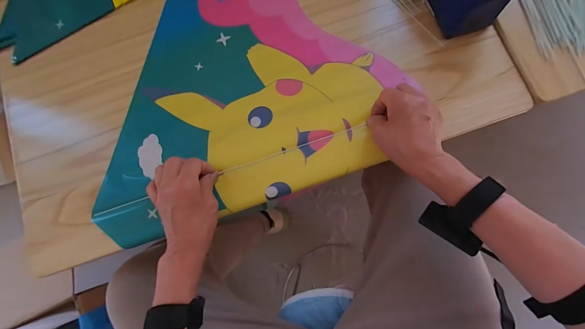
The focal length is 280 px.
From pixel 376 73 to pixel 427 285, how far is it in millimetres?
308

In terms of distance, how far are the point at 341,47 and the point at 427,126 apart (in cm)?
19.3

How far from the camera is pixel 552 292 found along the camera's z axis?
25.1 cm

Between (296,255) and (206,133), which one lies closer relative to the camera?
(206,133)

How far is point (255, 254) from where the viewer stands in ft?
2.837

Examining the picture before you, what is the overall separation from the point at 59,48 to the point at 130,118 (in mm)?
168

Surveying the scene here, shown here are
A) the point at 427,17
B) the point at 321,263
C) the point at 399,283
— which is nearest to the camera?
the point at 399,283

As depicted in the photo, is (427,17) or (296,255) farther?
(296,255)

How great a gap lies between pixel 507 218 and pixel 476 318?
0.160 meters

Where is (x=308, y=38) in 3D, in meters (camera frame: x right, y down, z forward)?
(0.025, -0.198, 0.444)

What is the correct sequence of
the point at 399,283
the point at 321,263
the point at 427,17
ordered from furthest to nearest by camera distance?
1. the point at 321,263
2. the point at 427,17
3. the point at 399,283

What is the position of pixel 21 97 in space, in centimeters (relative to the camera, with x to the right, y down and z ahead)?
(-43.9, -10.9, 45.7)

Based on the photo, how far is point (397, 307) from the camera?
379 millimetres

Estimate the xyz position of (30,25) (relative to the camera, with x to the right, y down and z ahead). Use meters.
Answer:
(-0.427, -0.227, 0.460)

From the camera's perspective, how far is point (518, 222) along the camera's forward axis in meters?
0.266

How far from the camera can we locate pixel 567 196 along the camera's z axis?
84.4 centimetres

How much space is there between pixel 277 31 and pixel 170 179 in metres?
0.280

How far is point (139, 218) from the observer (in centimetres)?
43.3

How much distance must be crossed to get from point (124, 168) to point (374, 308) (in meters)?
0.425

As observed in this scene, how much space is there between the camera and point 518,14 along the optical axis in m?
0.415

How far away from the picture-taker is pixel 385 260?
40.4 cm

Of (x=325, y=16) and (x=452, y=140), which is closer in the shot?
(x=325, y=16)

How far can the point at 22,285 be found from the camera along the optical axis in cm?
108.5
